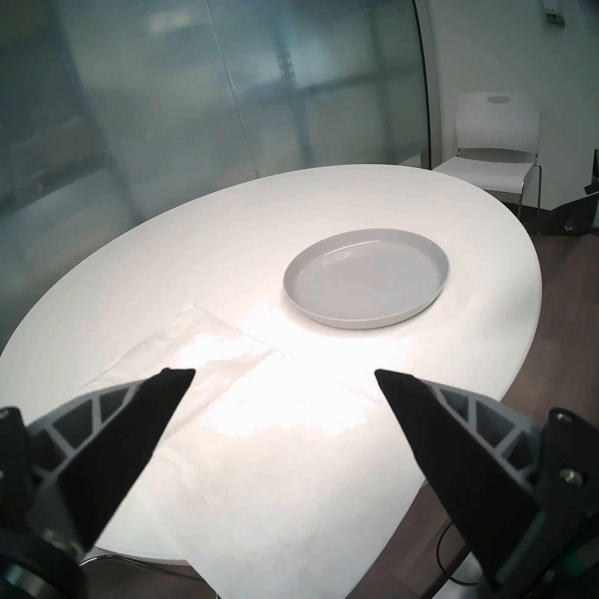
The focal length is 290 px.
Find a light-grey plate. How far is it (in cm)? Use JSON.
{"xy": [366, 277], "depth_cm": 34.5}
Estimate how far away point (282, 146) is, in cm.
112.2
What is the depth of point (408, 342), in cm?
25.7
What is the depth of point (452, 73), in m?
1.45
